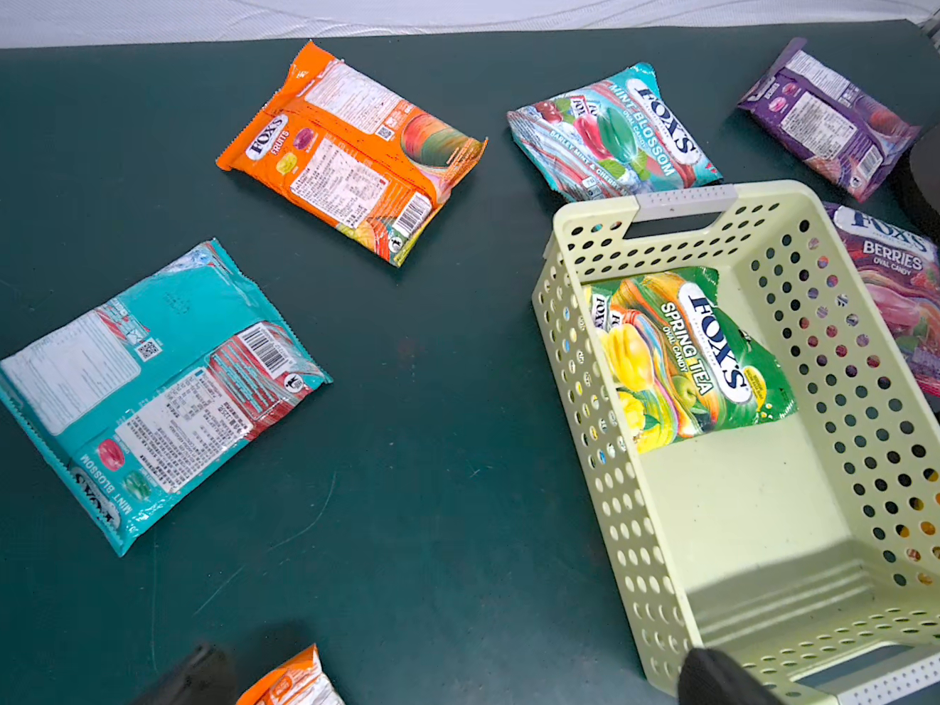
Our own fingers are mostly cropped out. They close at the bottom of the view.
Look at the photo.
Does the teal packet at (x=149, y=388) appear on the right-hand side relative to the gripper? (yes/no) no
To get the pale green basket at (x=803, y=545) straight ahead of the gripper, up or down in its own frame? The gripper should go down.
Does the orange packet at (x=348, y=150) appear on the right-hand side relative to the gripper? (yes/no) no
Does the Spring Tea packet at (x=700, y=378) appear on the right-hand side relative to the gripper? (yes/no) yes
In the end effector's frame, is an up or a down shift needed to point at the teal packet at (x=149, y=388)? To aim directly at the teal packet at (x=149, y=388), the end effector must shift, in its own frame, down.
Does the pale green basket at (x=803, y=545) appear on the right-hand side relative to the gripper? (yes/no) yes
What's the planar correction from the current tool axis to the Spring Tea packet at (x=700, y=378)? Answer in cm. It's 17.5 cm right and 5.1 cm down.
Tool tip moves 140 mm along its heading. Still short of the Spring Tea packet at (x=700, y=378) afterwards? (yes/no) yes
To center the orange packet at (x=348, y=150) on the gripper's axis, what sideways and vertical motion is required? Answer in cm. Move the gripper 8.3 cm left and 8.6 cm up.
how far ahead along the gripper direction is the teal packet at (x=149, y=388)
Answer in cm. 19.8 cm from the fingertips.
